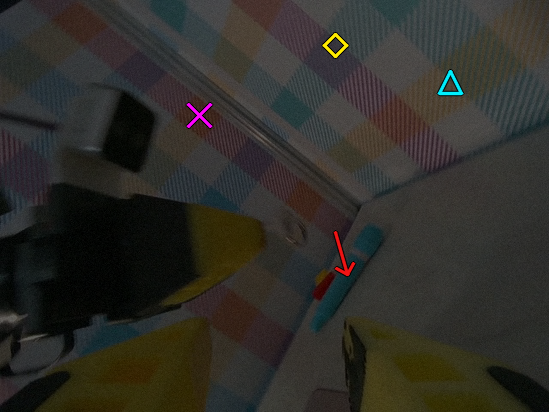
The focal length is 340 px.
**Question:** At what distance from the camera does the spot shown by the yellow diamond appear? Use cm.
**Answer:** 60.7 cm

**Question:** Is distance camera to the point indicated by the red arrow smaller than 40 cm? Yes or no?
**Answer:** no

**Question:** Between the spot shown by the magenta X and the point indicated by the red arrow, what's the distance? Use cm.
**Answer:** 53.3 cm

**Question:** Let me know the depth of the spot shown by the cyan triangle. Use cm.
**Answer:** 54.7 cm

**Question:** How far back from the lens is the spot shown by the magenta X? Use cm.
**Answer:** 85.6 cm

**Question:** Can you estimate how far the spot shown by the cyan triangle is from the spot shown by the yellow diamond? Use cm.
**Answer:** 20.6 cm

